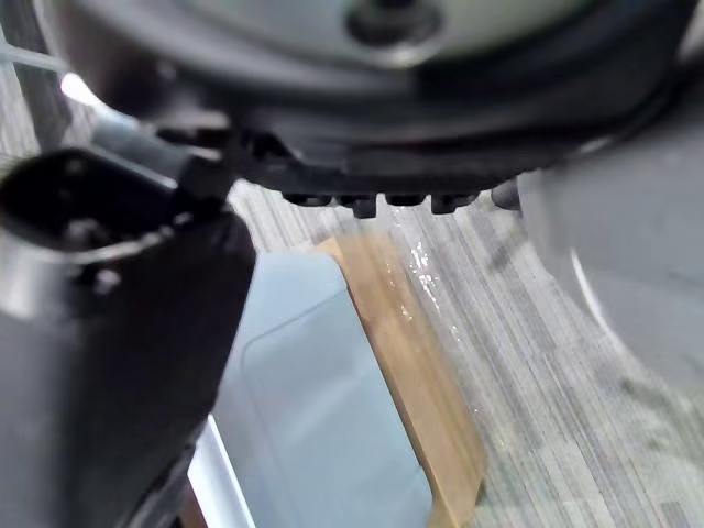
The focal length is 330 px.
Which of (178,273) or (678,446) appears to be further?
(678,446)

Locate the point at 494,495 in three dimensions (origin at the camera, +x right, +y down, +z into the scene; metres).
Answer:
(0.292, 0.489, 0.735)

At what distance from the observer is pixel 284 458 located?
381 mm

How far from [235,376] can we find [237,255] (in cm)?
33.6

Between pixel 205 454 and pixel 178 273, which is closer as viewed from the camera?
pixel 178 273

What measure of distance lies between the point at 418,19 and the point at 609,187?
64 mm

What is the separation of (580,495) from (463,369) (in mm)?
314

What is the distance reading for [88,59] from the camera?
0.044 meters

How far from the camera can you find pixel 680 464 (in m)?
0.561

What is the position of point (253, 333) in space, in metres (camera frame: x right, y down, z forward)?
(-0.130, 0.075, 0.403)

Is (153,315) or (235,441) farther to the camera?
(235,441)

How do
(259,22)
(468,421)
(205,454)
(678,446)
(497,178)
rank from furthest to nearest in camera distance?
(468,421), (678,446), (205,454), (497,178), (259,22)

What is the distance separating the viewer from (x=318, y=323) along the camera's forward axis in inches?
20.64

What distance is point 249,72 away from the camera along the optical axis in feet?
0.139

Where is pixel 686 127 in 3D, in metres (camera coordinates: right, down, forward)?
(0.060, -0.027, 0.060)

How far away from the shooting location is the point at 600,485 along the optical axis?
24.75 inches

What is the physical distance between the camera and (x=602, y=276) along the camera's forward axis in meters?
0.101

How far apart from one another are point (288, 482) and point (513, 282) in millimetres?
503

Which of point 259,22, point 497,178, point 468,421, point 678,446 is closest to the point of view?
point 259,22

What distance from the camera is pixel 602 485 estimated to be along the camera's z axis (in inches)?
24.66

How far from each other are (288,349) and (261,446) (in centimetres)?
12.4

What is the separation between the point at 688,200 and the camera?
66 millimetres
